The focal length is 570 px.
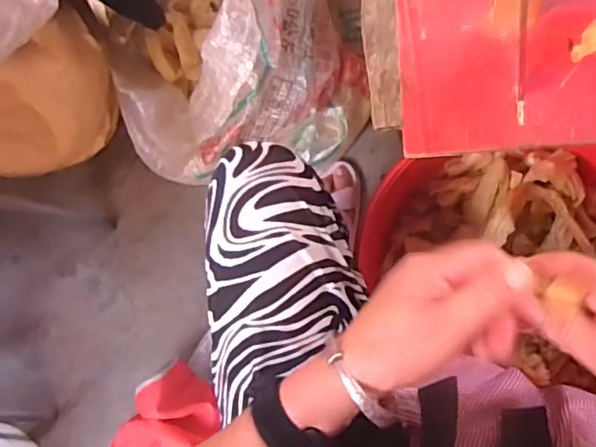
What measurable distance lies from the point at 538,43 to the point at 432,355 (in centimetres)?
27.0

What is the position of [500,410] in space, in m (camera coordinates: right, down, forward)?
(0.145, 0.133, 0.385)

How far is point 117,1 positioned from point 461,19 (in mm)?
556

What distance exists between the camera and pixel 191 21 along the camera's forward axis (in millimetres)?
921

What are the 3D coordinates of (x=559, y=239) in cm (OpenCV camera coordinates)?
(28.4, 1.7, 59.0)

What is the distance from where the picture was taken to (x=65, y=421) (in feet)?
3.406

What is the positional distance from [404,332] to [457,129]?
0.203m

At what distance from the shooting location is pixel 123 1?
840 millimetres

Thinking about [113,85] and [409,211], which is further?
[113,85]

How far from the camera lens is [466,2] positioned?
17.35 inches

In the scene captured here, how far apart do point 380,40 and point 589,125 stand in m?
0.178

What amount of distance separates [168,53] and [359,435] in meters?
0.712

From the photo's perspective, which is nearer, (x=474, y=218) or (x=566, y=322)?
(x=566, y=322)

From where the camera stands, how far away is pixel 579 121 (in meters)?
0.410

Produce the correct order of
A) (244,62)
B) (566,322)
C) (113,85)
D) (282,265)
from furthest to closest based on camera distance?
(113,85) → (244,62) → (282,265) → (566,322)

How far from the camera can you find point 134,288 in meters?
1.044

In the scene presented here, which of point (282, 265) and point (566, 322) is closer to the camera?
point (566, 322)

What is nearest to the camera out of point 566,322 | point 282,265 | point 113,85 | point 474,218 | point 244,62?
point 566,322

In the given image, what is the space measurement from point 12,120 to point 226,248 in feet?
1.848

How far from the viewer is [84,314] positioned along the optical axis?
41.33 inches

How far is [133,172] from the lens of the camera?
1052 mm

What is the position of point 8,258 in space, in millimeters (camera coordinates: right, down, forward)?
(-524, 69, 1120)

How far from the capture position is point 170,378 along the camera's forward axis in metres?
0.866
